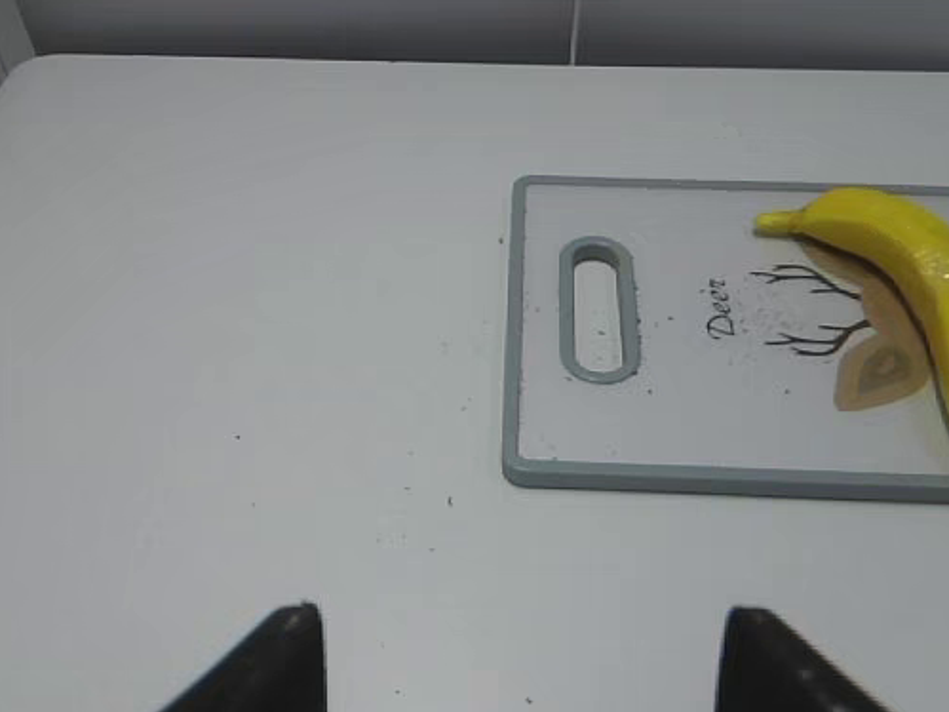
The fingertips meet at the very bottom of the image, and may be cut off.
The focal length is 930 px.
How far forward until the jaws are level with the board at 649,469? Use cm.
29.1 centimetres along the approach axis.
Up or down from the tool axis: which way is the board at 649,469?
You'd move down.
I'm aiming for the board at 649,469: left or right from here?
It's right for the board at 649,469.
